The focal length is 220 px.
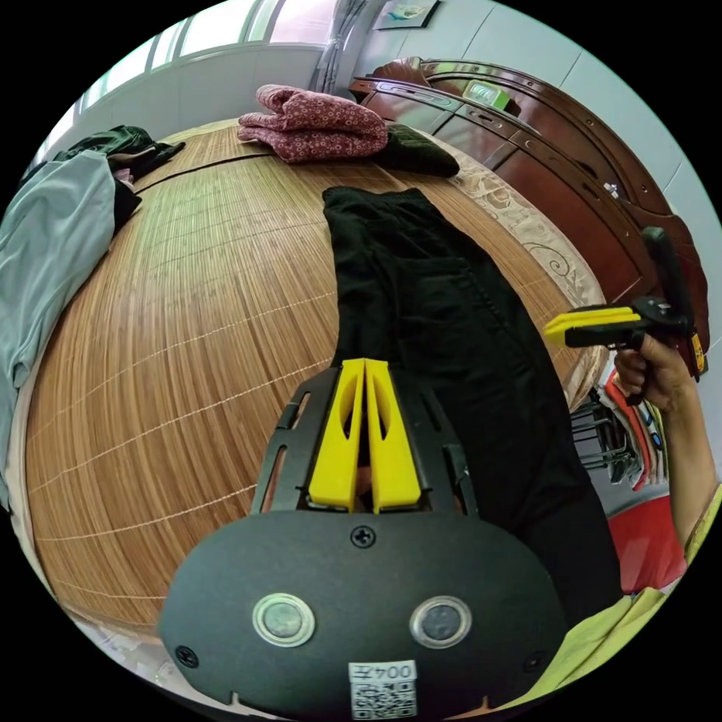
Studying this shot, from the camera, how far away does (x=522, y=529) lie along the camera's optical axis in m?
0.161

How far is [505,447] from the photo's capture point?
7.62 inches

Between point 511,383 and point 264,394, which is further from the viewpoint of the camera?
point 511,383

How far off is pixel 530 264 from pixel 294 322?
61.8 centimetres

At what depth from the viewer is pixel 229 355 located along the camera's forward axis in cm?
18.9

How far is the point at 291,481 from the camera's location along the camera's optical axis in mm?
62

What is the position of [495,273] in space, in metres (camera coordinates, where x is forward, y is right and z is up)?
(0.309, 0.224, 0.148)

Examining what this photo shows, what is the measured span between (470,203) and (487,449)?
0.710 m

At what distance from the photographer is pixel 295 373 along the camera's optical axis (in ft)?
0.648

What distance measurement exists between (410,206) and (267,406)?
363mm

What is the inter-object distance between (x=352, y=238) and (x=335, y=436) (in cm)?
25.4

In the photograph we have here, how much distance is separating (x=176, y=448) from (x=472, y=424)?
280 millimetres

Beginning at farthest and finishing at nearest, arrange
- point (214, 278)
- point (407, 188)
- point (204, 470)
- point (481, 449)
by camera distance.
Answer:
point (407, 188) → point (214, 278) → point (481, 449) → point (204, 470)

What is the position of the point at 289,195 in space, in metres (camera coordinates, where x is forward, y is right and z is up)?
(0.329, -0.134, 0.311)

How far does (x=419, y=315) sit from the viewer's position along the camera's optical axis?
0.237m

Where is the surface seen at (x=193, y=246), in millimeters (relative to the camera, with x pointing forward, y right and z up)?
(237, -243, 168)

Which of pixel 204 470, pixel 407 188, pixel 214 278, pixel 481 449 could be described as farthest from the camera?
pixel 407 188

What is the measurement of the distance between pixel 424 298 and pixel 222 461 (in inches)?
10.49

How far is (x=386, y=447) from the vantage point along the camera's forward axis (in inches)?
2.96

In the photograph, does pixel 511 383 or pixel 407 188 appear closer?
pixel 511 383

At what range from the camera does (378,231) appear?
0.877 feet

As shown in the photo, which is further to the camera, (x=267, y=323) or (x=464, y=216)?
(x=464, y=216)

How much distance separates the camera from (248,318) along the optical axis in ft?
0.691
